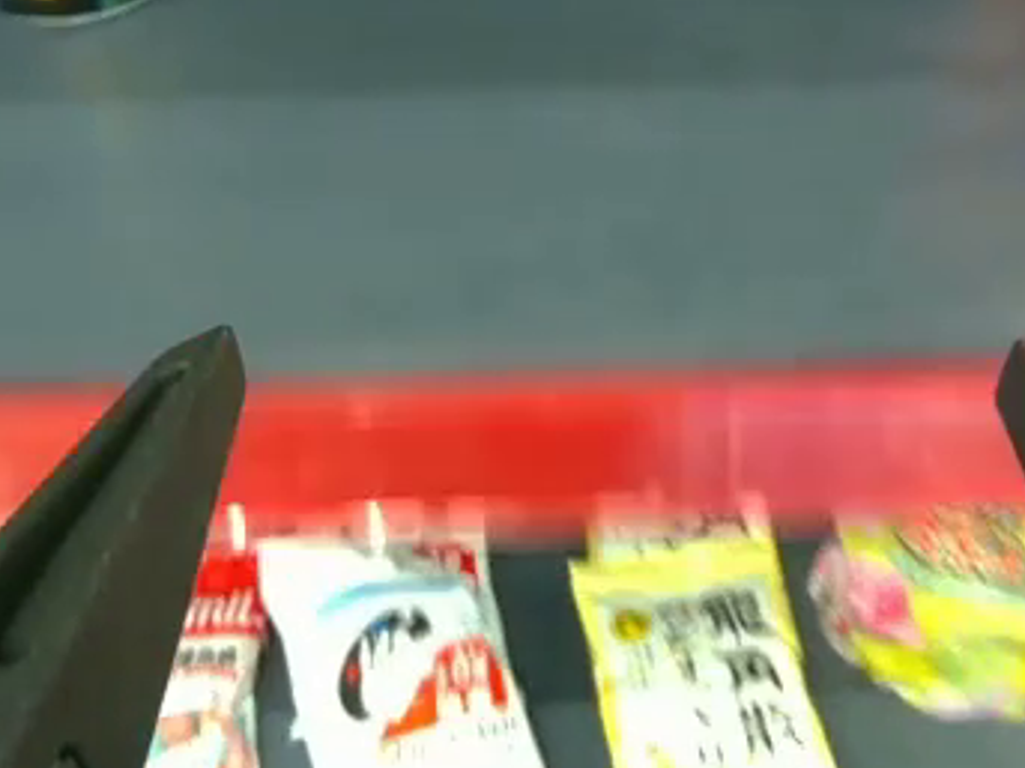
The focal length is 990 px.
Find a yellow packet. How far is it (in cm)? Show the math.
Position in the image: (712, 721)
Edges: (605, 722), (802, 684)
Size in pixels = sqrt((802 - 605)**2 + (722 - 684)**2) = 201 px
True size ~ 11.5 cm
Distance from the camera = focal length * true size / size in pixels = 990 * 11.5 / 201 = 56.6 cm
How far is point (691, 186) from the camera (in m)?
0.272
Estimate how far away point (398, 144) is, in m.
0.289
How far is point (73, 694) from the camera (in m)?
0.081
